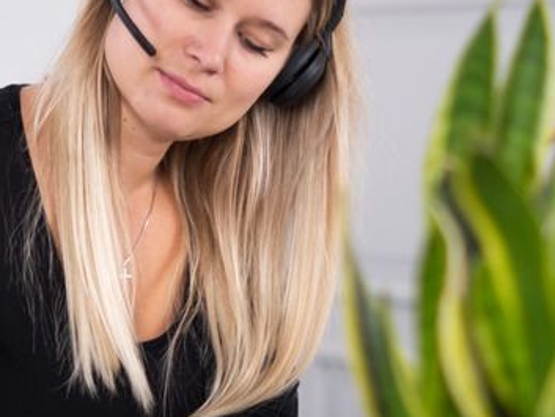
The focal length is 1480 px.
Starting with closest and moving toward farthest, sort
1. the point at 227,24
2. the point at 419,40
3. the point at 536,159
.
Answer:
the point at 536,159 → the point at 227,24 → the point at 419,40

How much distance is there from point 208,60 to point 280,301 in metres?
0.31

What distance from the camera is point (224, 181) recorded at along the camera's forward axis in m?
1.69

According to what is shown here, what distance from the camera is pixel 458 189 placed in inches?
23.5

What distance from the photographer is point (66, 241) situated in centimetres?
147

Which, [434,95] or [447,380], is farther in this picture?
[434,95]

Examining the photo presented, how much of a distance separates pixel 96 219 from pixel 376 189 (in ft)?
4.85

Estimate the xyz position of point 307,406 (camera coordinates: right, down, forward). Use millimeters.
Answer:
(63, 417, 3102)

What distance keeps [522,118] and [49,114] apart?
938mm

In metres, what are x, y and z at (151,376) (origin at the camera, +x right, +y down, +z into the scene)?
(-0.13, 0.17, 1.52)

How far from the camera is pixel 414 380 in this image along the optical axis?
643 millimetres

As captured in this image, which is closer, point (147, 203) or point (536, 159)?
point (536, 159)

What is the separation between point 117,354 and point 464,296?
0.90 metres

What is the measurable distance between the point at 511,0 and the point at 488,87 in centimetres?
212

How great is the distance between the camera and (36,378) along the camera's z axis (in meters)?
1.47

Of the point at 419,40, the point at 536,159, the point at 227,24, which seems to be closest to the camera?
the point at 536,159

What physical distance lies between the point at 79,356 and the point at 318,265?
0.31 m

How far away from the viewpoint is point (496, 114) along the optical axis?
2.22ft

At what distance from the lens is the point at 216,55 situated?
1476 mm

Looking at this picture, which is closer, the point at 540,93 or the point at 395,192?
the point at 540,93

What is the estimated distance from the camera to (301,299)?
1.63 m

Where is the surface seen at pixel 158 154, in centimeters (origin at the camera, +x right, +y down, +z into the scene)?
(-13, -6, 164)

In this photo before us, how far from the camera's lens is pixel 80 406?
148 centimetres
